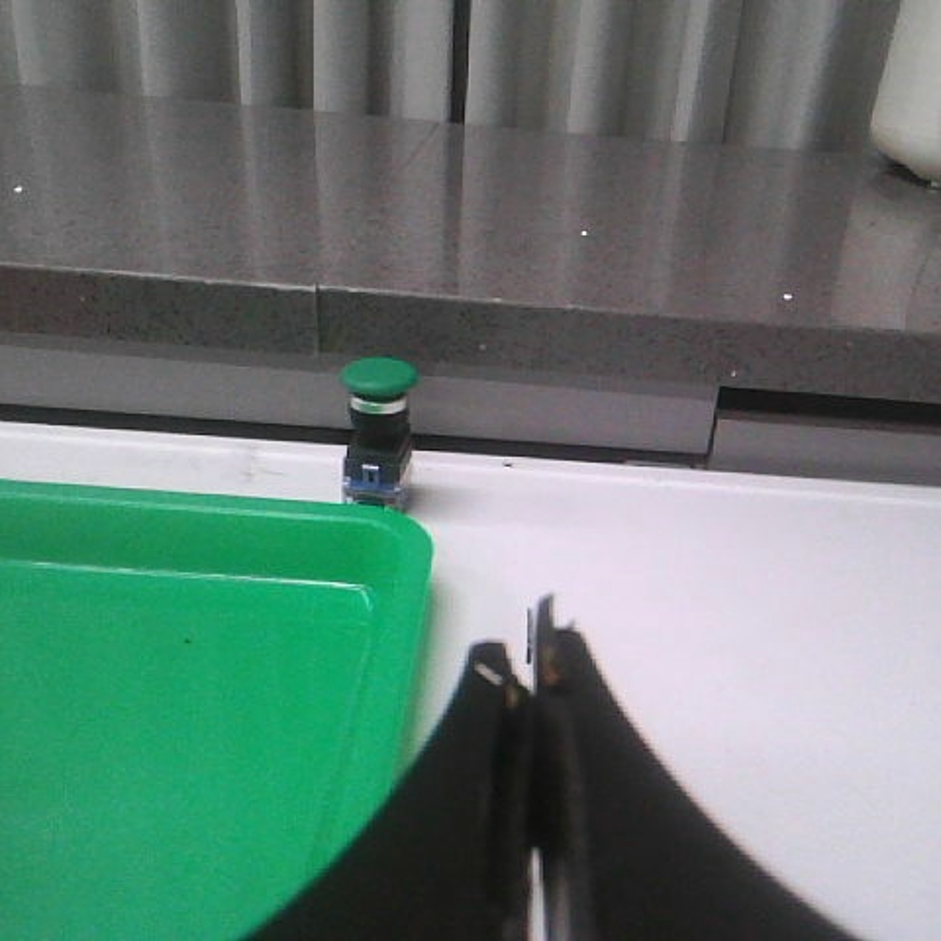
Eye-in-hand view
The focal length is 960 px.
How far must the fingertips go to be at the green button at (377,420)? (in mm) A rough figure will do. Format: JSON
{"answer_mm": 356}
